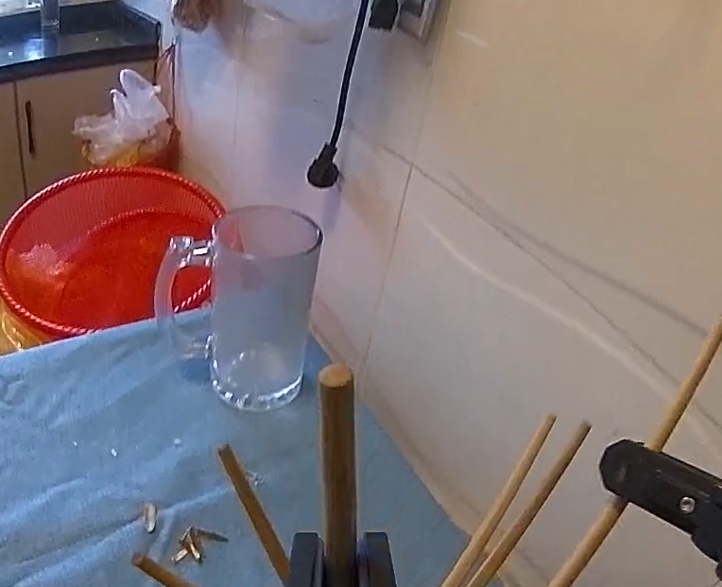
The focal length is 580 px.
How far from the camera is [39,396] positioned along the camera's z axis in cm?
43.0

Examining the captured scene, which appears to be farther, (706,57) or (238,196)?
(238,196)

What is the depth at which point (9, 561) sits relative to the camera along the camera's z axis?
307 mm

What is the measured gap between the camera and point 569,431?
0.45 meters

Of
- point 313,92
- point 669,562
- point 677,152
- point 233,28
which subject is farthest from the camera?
point 233,28

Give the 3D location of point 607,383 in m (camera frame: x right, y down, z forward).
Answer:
(0.188, 0.062, 0.410)

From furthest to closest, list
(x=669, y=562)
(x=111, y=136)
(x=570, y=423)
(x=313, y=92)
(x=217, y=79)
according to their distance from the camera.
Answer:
(x=111, y=136)
(x=217, y=79)
(x=313, y=92)
(x=570, y=423)
(x=669, y=562)

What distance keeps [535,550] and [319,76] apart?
0.58 meters

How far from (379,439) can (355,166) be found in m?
0.32

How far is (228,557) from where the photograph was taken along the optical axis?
35.2 centimetres

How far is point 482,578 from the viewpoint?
0.23 meters

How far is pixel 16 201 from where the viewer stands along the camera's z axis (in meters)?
1.23

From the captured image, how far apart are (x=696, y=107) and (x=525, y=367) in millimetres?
263

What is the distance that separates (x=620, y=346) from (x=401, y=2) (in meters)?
0.37

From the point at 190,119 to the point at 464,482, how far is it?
88.0cm

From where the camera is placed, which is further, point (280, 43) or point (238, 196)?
point (238, 196)

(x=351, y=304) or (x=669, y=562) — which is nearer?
(x=669, y=562)

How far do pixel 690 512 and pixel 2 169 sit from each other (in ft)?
4.70

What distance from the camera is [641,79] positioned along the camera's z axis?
0.34 meters

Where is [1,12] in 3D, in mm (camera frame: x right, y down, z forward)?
(-1047, -908, 1363)

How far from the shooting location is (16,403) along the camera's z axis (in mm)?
419

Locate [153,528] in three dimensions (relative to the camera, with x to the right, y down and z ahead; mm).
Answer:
(-142, 157, 354)

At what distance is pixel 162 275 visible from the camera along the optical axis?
0.42 m
